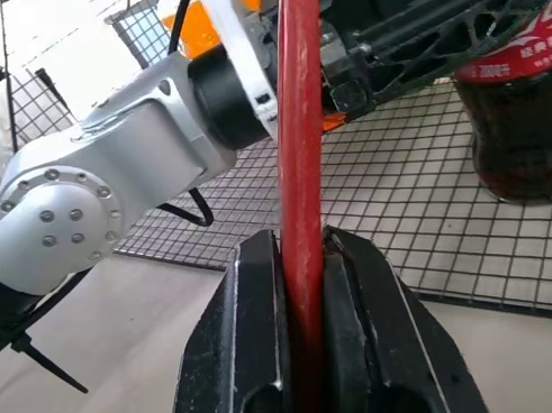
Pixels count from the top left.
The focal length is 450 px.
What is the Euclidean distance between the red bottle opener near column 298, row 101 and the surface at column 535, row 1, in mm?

111

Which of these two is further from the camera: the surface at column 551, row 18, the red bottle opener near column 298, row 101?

surface at column 551, row 18

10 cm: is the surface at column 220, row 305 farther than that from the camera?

No.

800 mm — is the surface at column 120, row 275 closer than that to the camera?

Yes.

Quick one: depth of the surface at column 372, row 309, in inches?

2.6

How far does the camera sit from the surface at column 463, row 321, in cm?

21.2

